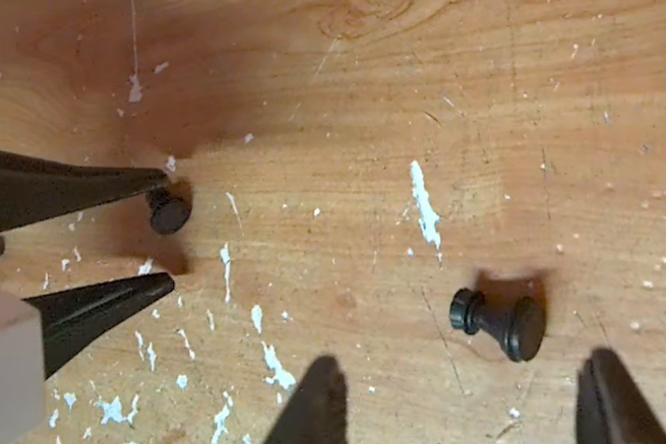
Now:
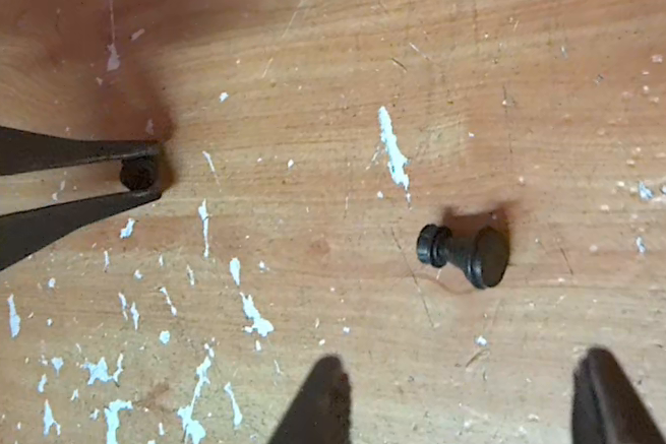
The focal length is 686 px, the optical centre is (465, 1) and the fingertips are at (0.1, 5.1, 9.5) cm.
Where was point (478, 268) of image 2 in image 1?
[515, 340]
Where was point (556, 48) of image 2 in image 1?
[599, 113]
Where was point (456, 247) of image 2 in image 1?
[491, 316]
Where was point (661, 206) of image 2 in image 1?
out of view
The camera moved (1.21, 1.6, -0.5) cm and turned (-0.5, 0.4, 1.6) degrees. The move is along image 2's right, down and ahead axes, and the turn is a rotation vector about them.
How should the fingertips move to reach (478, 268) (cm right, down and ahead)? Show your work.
Same point in image 1: (515, 340)
Lens distortion: small
With the camera's turn undone = (515, 340) rotated by (0.5, -0.4, -1.6) degrees = (519, 331)
Parallax in y = 331 - 268 = 63 px
Pixels from centre = 331 - 1 = 330 px
Depth = (focal length · move down - pixels from centre · move ahead) / parallax = (686 · 1.6 - 330 · (-0.5)) / 63 = (1097.6 - (-165)) / 63 = 1262.6 / 63 = 20.0 cm
Right of the camera ≈ 0.4 cm
Down from the camera ≈ 7.3 cm
From the fingertips = (right, down, depth) - fingertips = (0.4, 7.3, 20.0) - (0.1, 5.1, 9.5) = (0.3, 2.2, 10.5) cm
Between the fingers? no
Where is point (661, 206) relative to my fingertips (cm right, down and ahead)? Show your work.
Same point in image 1: out of view, so can't triangulate
Estimated depth ≈ 19.9 cm
Right of the camera ≈ 5.7 cm
Down from the camera ≈ 5.6 cm
From the fingertips = (right, down, depth) - fingertips = (5.7, 5.6, 19.9) - (0.1, 5.1, 9.5) = (5.6, 0.5, 10.4) cm
Between the fingers? no
